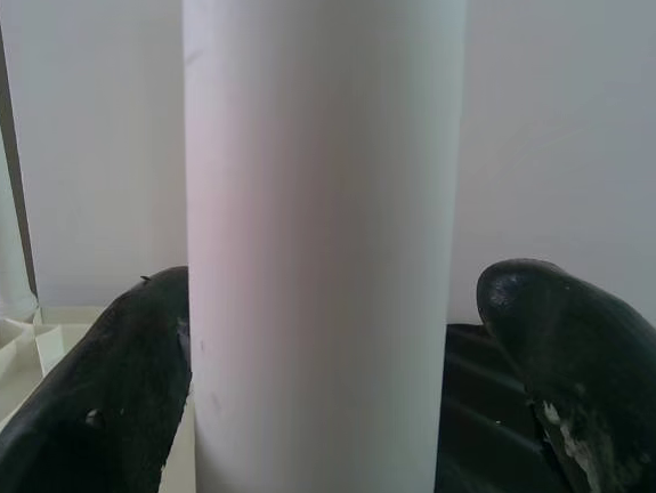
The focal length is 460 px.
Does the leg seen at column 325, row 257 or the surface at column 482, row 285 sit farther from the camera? The surface at column 482, row 285
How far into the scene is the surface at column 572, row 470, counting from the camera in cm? 7.1 cm
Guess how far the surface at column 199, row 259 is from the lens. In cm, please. 6.5 cm
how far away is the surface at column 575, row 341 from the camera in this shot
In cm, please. 7.3 cm
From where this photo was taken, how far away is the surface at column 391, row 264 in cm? 6.1 cm
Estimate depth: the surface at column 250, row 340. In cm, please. 6.1 cm
